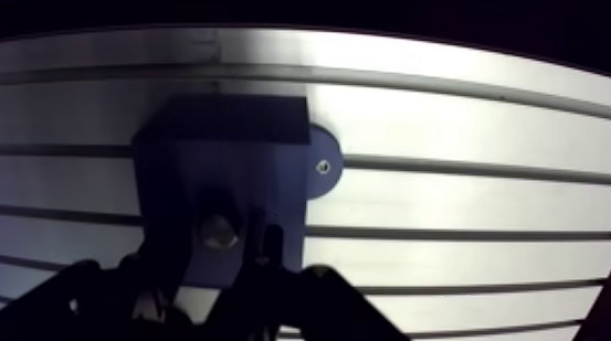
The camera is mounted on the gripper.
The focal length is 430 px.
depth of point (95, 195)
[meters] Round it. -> about 0.25m
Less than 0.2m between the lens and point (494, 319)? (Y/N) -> N
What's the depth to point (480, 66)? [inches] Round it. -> about 9in
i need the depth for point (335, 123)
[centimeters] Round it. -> about 24cm
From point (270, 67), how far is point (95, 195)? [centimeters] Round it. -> about 14cm
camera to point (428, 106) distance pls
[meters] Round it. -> about 0.23m
